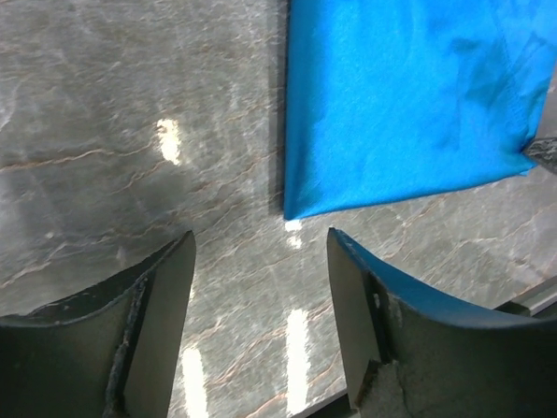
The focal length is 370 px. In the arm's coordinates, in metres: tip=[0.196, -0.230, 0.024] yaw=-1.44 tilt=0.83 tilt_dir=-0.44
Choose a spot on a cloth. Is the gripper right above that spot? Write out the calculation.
Cloth: at (421, 67)
Where the gripper would land: (238, 229)
Offset right in the image: about 0.103 m
Offset up in the image: about 0.074 m
Image right, in the arm's axes = (cos(yaw), sin(yaw)) = (cos(-1.44), sin(-1.44)) = (0.130, -0.991)
Image up, in the arm's axes = (-sin(yaw), cos(yaw)) = (0.991, 0.130)
Move = offset right * image right + offset up * image up = 0.103 * (0.130, -0.991) + 0.074 * (0.991, 0.130) = (0.087, -0.092) m
Target = tip + move = (0.196, -0.230) + (0.087, -0.092) = (0.283, -0.322) m
Length of the move = sqrt(0.087^2 + (-0.092)^2) = 0.127 m
Lined up (within 0.02 m)? 0.127 >= 0.02, so no
